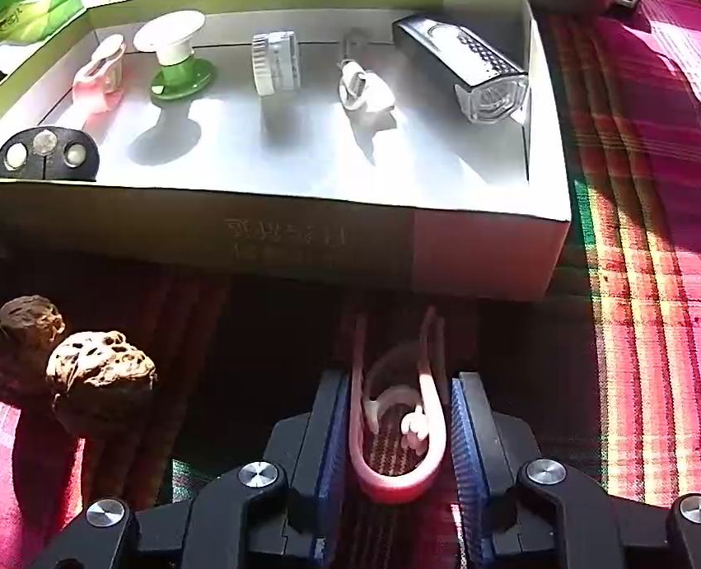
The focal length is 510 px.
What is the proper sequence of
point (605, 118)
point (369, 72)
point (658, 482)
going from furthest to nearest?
point (369, 72), point (605, 118), point (658, 482)

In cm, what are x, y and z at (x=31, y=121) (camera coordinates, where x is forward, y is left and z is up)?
(21.5, 16.7, 8.0)

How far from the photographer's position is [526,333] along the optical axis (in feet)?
0.448

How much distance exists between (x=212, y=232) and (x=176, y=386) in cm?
4.5

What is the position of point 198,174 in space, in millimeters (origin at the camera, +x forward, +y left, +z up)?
(184, 58, 41)

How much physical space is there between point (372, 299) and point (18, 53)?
289 mm

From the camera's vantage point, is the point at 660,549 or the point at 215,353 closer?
the point at 660,549

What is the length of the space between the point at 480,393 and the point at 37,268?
163mm

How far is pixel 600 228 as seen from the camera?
155mm

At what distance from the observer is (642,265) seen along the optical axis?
0.474 ft

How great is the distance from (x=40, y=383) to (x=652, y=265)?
0.191m

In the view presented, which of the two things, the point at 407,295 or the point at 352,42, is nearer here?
the point at 407,295

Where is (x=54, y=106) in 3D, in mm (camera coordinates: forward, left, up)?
(230, 163, 92)

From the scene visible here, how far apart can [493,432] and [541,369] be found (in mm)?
46

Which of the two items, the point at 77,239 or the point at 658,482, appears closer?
the point at 658,482

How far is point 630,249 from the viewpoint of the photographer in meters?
0.149

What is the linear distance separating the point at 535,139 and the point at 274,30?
0.148 meters

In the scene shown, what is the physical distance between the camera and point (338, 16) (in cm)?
22.0

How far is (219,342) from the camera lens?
0.144 m

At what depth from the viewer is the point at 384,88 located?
0.626ft

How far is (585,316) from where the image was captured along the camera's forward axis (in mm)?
137

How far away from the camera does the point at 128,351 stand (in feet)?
0.393

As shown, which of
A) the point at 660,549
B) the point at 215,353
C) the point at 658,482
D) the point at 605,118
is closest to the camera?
the point at 660,549
